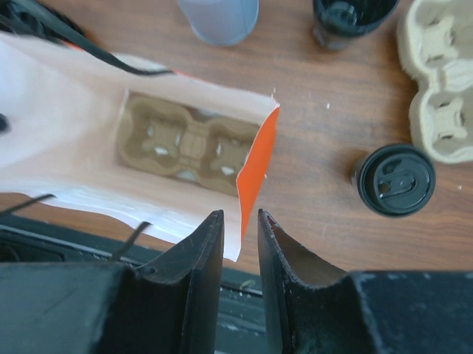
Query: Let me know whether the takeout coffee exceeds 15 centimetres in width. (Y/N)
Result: N
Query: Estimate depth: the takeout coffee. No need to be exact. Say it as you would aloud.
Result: Thirty-four centimetres
